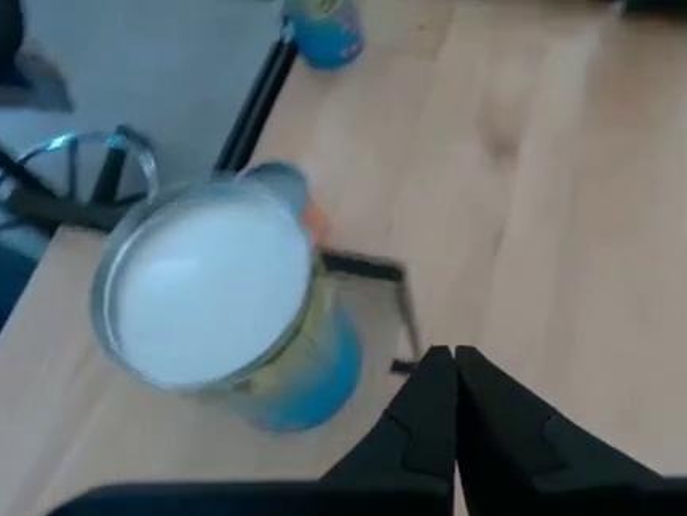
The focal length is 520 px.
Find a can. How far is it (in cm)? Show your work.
Location: (221, 318)
Edge pixels: (125, 367), (322, 267)
Span in the image = √((322 − 125)² + (367 − 267)²) = 221 px
Physical span ≈ 6.3 cm
Depth = focal length × physical span / span in the image = 520 × 6.3 / 221 = 14.8 cm
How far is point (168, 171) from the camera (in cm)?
142.7
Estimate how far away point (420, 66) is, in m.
0.497
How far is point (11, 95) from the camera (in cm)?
104.3
